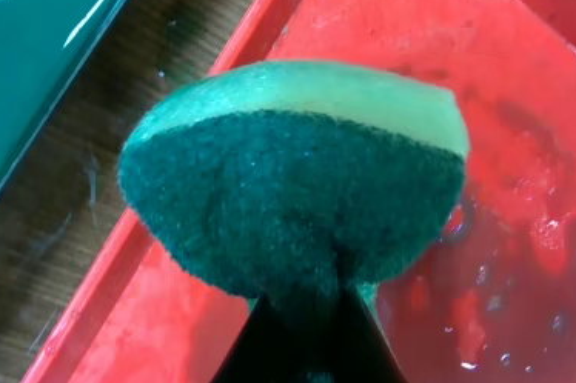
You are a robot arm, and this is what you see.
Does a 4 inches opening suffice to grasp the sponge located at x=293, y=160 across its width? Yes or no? Yes.
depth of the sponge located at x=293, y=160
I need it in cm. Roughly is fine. About 7 centimeters.
